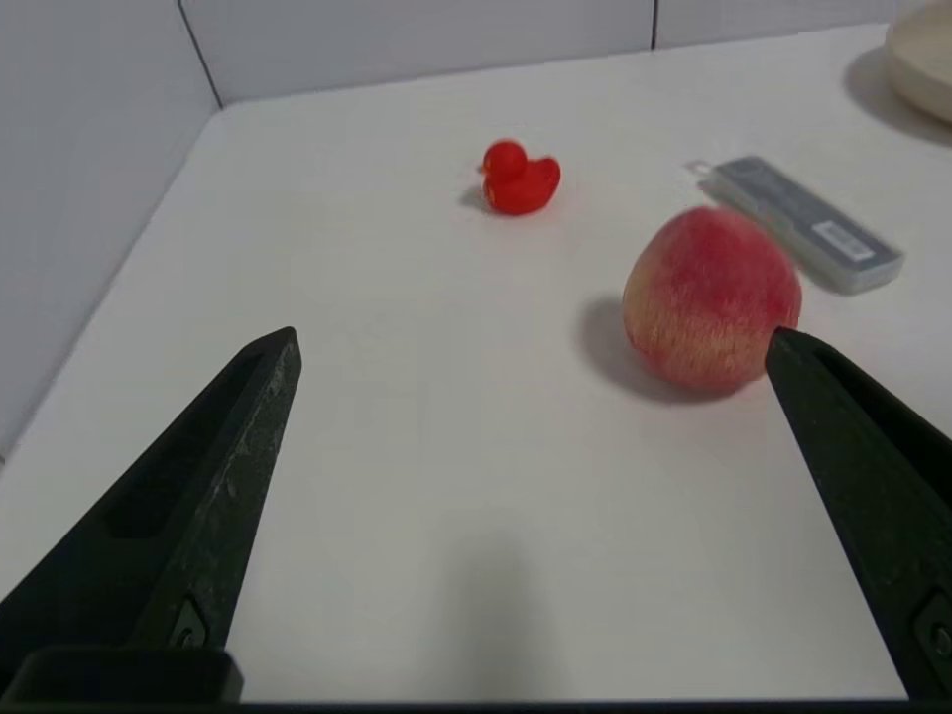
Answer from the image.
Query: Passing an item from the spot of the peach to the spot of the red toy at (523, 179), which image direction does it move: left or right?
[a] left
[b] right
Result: [a]
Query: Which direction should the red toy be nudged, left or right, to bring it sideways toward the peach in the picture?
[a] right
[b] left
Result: [a]
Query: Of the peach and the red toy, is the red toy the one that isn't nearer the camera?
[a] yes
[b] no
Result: [a]
